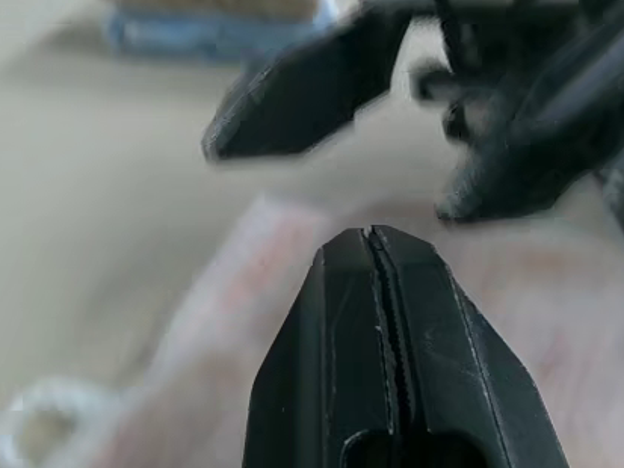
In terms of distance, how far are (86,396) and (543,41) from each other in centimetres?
15.9

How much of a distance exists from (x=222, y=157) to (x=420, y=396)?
94 millimetres

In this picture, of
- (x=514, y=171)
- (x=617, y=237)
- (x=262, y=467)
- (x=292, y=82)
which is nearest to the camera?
(x=262, y=467)

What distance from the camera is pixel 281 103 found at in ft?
0.50

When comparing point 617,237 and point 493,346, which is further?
point 617,237

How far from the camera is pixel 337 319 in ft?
0.23

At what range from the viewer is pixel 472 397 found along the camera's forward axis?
0.06 metres

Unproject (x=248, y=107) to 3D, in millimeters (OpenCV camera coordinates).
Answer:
(-15, -31, 144)

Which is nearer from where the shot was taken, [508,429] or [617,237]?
[508,429]

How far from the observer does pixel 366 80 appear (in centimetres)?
17.6

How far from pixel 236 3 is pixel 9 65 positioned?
155mm

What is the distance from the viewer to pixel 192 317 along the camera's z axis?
0.18 m

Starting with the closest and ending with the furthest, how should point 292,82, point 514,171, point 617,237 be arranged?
point 514,171 → point 292,82 → point 617,237

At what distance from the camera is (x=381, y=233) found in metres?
0.09

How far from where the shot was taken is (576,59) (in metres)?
0.11

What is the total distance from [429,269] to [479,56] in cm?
10.1

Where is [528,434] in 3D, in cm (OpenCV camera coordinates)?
(2.2, 2.0, 6.2)

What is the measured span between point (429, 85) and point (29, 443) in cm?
14.9

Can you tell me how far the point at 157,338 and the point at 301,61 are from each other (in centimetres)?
10.2

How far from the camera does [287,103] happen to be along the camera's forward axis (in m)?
0.15

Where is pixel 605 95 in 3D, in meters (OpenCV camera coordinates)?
(0.055, -0.026, 0.110)

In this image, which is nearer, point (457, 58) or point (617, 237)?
point (457, 58)

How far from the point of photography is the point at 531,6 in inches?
5.56
